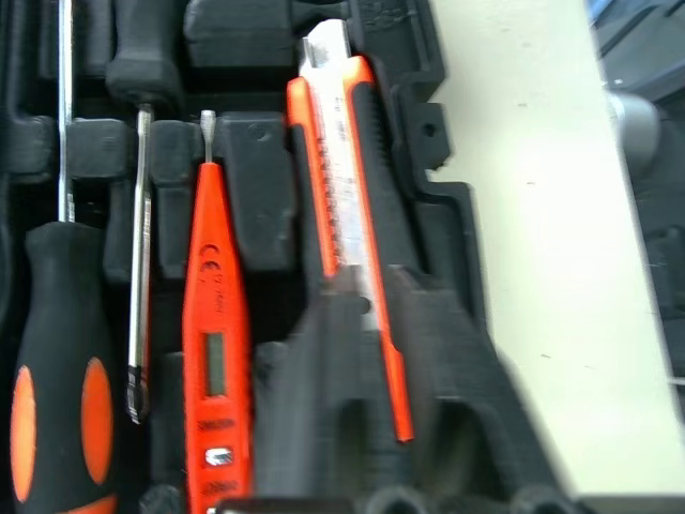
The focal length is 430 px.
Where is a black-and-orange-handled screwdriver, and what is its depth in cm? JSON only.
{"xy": [59, 375], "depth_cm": 10.8}
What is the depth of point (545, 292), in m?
0.16
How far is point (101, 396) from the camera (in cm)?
11.1
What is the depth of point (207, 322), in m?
0.12
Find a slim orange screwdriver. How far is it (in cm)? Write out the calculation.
Position in the image: (210, 321)
Endpoints: (183, 312), (246, 311)
Size in pixels = √((246 − 183)² + (312 − 311)²) = 63 px
Real size ≈ 1.7 cm
Depth = focal length × real size ÷ size in pixels = 430 × 1.7 ÷ 63 = 11.6 cm
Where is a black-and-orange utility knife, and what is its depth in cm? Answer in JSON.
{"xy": [354, 203], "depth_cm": 12.8}
